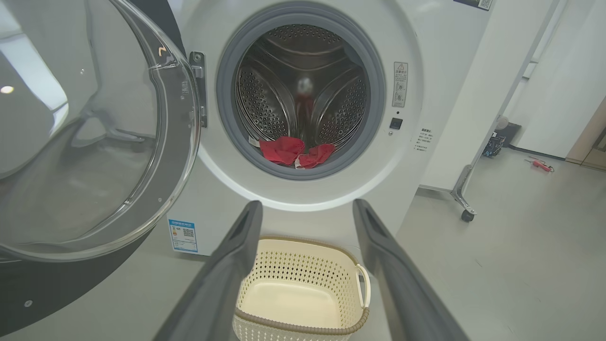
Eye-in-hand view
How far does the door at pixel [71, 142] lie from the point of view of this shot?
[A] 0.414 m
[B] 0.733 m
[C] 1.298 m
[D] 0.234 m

[D]

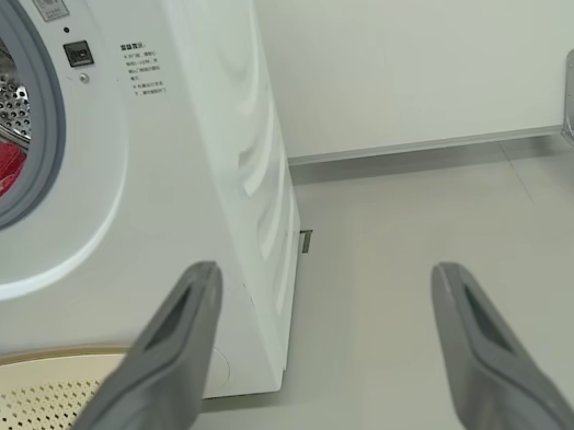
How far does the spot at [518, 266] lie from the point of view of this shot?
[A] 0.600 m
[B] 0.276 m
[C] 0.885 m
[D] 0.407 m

[C]

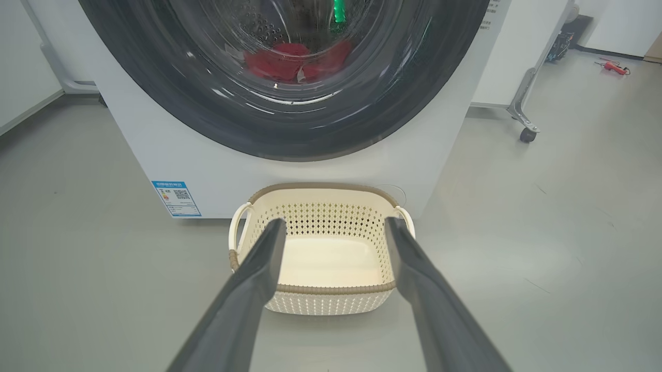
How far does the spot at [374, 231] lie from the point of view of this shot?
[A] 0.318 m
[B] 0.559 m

[B]

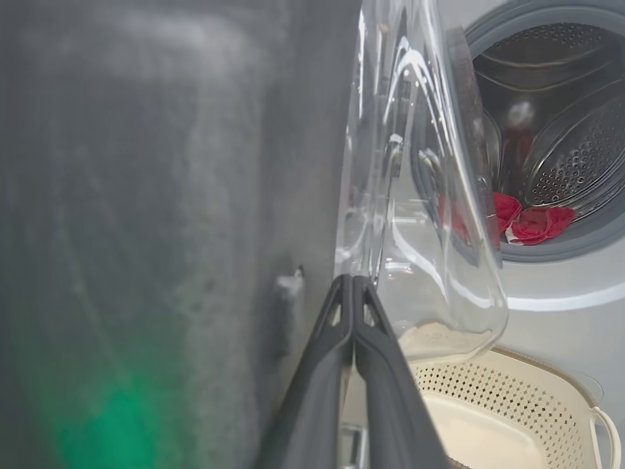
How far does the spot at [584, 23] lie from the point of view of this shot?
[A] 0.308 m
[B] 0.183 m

[A]

